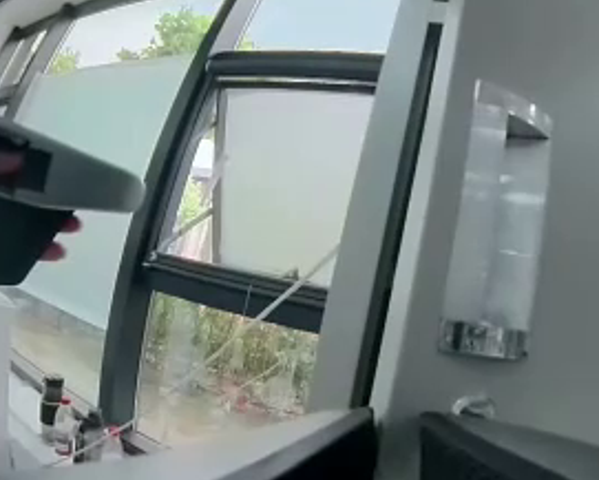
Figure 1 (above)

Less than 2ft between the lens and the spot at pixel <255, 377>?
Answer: No
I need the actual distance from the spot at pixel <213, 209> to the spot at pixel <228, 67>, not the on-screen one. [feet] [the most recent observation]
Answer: 1.9
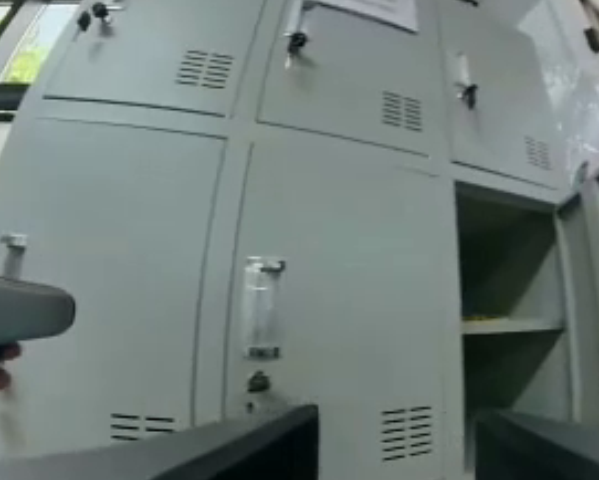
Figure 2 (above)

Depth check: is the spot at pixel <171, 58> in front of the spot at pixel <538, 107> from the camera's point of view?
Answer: Yes
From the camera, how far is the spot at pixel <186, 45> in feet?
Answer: 1.5
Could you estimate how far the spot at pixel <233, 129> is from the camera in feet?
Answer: 1.4
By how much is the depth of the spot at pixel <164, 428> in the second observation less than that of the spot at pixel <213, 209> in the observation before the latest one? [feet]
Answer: 3.6
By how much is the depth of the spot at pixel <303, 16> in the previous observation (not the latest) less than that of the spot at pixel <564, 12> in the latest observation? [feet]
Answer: 0.7
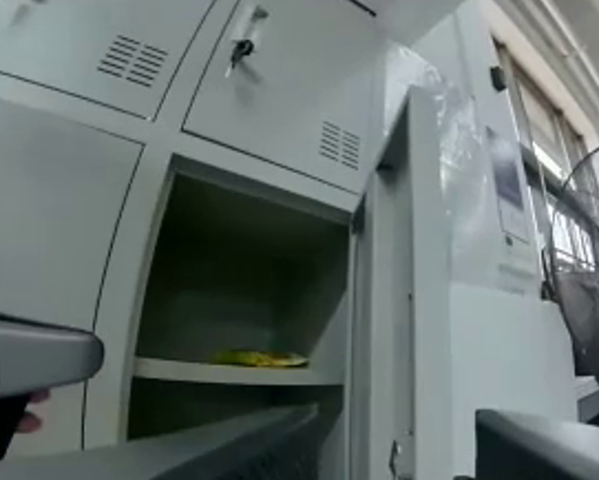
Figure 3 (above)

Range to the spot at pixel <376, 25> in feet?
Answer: 2.1
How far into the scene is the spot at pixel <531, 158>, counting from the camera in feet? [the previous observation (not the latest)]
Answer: 1.6
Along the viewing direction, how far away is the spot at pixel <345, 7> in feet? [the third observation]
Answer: 1.9
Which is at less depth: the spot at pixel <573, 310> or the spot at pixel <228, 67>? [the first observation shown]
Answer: spot at pixel <573, 310>
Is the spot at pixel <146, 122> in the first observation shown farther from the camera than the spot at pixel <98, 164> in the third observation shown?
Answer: Yes
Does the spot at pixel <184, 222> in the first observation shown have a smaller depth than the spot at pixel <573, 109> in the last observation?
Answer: Yes
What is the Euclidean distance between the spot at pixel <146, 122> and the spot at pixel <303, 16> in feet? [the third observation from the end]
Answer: 2.7
